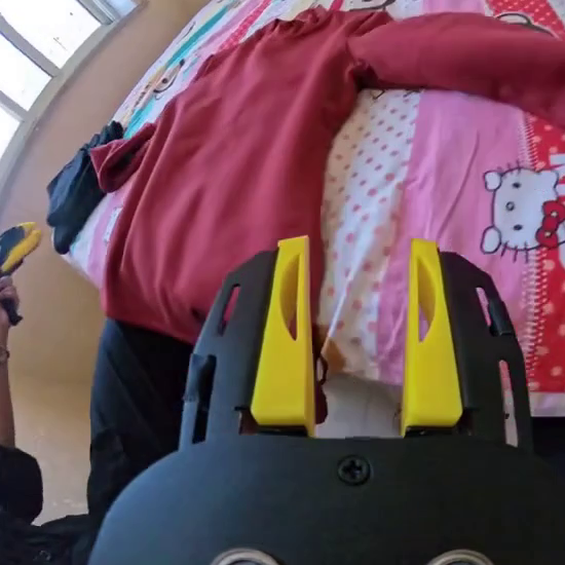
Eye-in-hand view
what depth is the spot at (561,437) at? About 6.0in.
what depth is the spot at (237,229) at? About 12.2in.
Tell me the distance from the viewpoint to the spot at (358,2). About 15.5in.
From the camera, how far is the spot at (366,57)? About 11.0in.
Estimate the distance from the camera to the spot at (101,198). About 26.3in.
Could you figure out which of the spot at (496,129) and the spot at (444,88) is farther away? The spot at (444,88).
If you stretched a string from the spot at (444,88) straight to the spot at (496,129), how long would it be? About 3.7in.
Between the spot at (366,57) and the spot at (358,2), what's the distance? About 11.9in.
